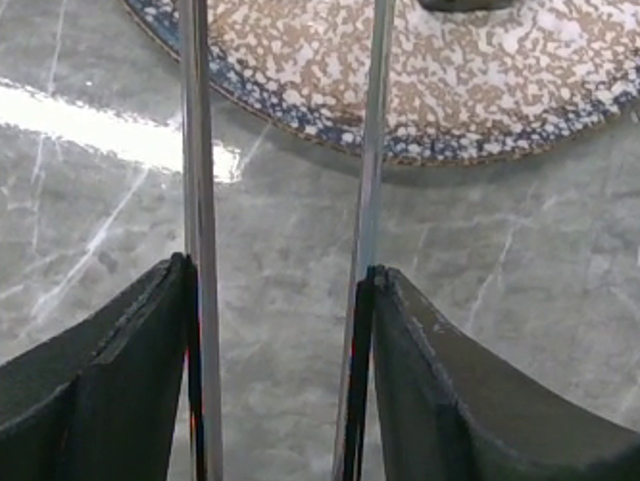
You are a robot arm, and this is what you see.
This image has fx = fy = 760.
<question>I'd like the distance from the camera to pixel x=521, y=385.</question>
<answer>9.0 cm.</answer>
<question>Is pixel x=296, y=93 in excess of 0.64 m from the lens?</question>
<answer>No.</answer>
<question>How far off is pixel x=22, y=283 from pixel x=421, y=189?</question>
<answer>15.2 cm.</answer>
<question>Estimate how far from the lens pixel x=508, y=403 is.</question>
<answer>8.4 cm.</answer>
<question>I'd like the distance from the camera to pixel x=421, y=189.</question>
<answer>29.2 cm.</answer>
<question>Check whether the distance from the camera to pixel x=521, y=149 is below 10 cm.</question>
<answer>No.</answer>
